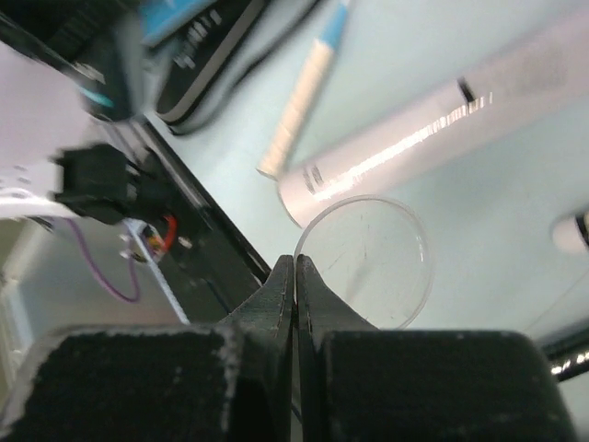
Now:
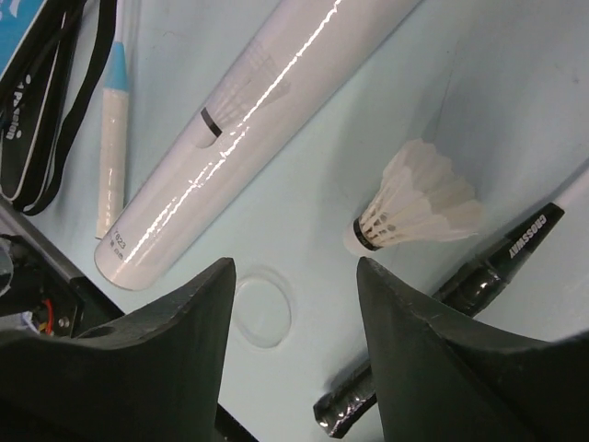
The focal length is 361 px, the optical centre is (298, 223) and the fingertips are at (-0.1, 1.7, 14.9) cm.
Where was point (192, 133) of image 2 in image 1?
[439, 95]
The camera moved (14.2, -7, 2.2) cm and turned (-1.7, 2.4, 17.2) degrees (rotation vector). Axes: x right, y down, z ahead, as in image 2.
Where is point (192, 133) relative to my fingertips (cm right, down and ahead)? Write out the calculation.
Match in image 1: (439, 95)
Lens distortion: small
Corrected for the turn = (439, 95) rotated by (1.7, -2.4, -17.2) degrees = (378, 51)
Parallax in x = 378 - 192 = 186 px
Pixels from centre = 378 - 298 = 80 px
Depth = (focal length * move right - pixels from centre * move ahead) / parallax = (361 * 14.2 - 80 * 2.2) / 186 = (5126.2 - 176) / 186 = 4950.2 / 186 = 26.6 cm
Right of the camera = (x - centre x) * depth / focal length = (192 - 298) * 26.6 / 361 = -7.8 cm
Down from the camera = (y - centre y) * depth / focal length = (133 - 223) * 26.6 / 361 = -6.6 cm
Offset = (right, down, depth) - fingertips = (-7.8, -6.6, 26.6) - (-0.1, 1.7, 14.9) = (-7.7, -8.3, 11.7) cm
Between the fingers? no
